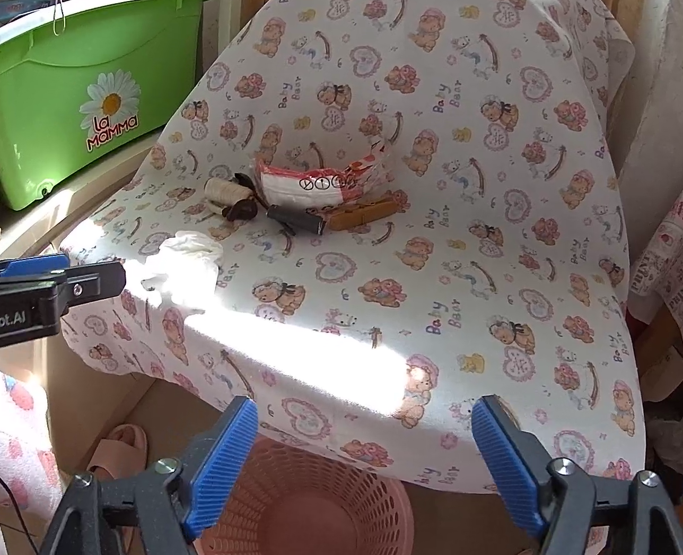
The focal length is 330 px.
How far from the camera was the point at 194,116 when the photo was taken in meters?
0.33

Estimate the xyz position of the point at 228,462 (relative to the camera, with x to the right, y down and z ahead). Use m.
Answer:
(-0.034, 0.053, 0.081)

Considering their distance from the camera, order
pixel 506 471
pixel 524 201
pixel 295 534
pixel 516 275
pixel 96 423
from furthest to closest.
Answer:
pixel 96 423 > pixel 295 534 > pixel 524 201 > pixel 516 275 > pixel 506 471

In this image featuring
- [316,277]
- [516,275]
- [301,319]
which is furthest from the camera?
[516,275]

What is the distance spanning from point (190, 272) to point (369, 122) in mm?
224

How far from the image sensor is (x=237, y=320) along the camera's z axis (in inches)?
8.01

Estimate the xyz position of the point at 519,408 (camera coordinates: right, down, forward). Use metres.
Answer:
(0.106, 0.077, 0.162)

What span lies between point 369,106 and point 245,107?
142mm

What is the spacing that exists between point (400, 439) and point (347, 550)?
40.5cm

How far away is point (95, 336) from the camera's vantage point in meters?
0.34

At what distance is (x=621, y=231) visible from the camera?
0.821 feet

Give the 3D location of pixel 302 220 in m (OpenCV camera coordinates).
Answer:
(-0.033, -0.048, 0.271)

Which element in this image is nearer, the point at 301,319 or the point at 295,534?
the point at 301,319

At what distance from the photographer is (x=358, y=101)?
302 mm

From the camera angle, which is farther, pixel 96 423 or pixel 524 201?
pixel 96 423

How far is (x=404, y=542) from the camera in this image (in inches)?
9.91

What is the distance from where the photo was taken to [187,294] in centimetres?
21.9

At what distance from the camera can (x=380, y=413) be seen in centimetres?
16.3

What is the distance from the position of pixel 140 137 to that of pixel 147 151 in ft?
0.28

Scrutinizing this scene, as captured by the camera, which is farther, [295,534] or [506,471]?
[295,534]

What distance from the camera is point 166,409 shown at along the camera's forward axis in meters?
0.56

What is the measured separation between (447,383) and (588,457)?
0.11 metres

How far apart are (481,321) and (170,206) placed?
12.80 inches
